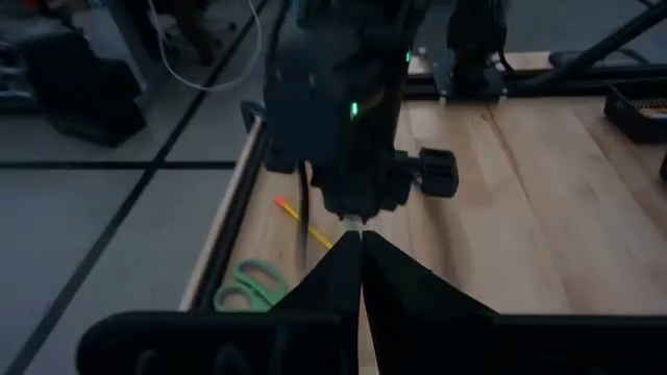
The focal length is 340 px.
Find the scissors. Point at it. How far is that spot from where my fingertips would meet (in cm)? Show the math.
Where the fingertips would meet: at (367, 249), depth ≈ 11.0 cm
Scissors: at (263, 297), depth ≈ 37.4 cm
Ahead = object depth - fingertip depth = 37.4 - 11.0 = 26.4 cm
Right of the fingertips ≈ -9.1 cm
Down from the fingertips ≈ 9.9 cm
Distance = √(ahead² + right² + down²) = √(26.4² + (-9.1)² + 9.9²) = 29.6 cm
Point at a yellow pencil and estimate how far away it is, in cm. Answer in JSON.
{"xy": [281, 202], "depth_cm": 47.8}
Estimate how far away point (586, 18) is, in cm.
279.5
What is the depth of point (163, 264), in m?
1.44
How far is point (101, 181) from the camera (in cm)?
185.1
